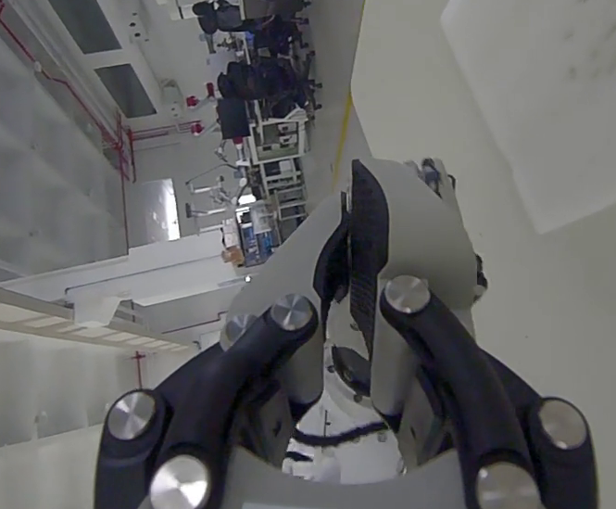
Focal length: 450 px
Pixel [612, 313] has a depth from the camera of 27.0 centimeters.
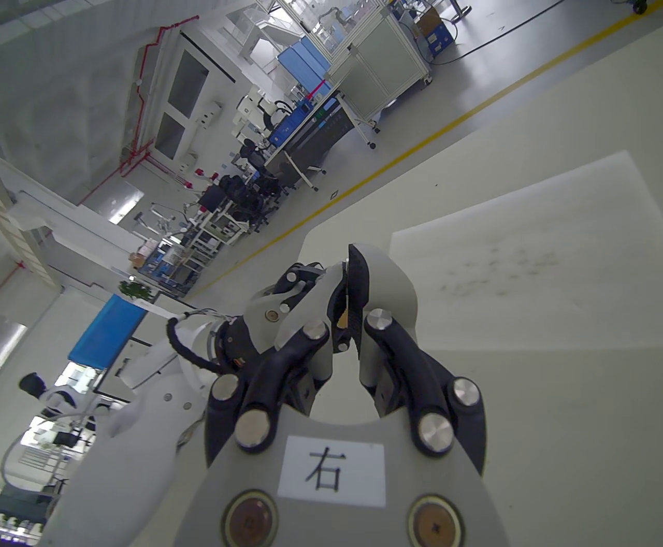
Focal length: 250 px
Pixel [245, 411] has a depth from the camera of 6.3 centimeters.
